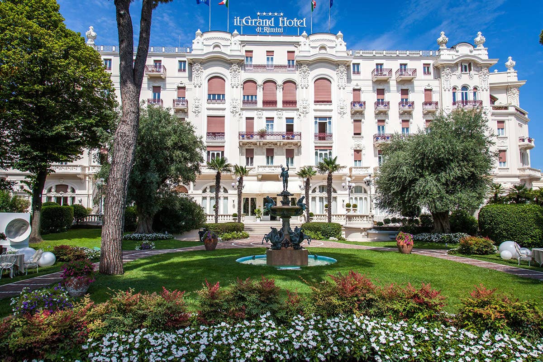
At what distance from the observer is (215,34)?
34.5m

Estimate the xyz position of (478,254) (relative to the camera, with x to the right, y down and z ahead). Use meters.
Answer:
(10.32, 3.66, 14.74)

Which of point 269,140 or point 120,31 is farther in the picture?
point 269,140

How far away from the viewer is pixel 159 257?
43.8 ft

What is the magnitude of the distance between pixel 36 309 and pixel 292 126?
31176mm

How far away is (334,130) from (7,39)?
28.0 meters

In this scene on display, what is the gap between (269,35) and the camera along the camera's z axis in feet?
116

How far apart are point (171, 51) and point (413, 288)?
3685 cm

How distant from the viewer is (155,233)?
22188 millimetres

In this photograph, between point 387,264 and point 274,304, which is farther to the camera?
point 387,264

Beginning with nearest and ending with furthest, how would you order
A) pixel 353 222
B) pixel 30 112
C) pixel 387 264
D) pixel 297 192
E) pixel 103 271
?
pixel 103 271 < pixel 387 264 < pixel 30 112 < pixel 353 222 < pixel 297 192

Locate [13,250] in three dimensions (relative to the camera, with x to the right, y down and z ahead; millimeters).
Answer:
(-9419, 2522, 10836)

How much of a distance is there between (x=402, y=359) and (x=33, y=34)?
23291 millimetres

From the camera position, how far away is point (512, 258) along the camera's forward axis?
12.7 m

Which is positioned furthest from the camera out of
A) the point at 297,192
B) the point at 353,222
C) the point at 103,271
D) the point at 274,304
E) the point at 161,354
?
the point at 297,192

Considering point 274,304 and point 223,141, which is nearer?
point 274,304

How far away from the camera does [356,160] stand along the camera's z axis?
34.1 meters

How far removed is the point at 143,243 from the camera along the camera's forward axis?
16938mm

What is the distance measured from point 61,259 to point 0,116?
38.3ft

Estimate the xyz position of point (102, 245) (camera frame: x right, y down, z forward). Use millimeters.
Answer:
(-5354, 2052, 9367)

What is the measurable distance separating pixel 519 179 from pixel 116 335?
1689 inches

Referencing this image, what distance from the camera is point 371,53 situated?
35.8 m

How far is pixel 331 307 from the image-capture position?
5289mm
